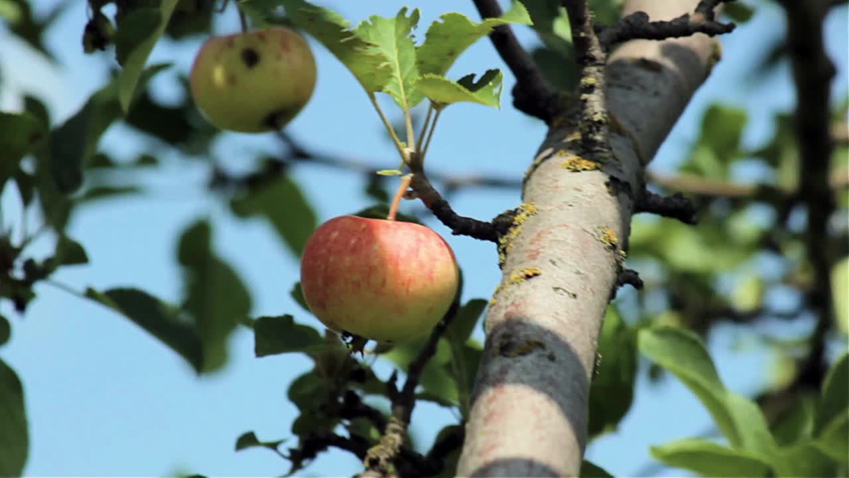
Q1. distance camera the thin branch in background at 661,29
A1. About 24.9 inches.

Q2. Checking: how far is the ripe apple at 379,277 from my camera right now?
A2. 23.7 inches or so.

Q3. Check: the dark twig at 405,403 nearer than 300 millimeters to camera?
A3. Nope.

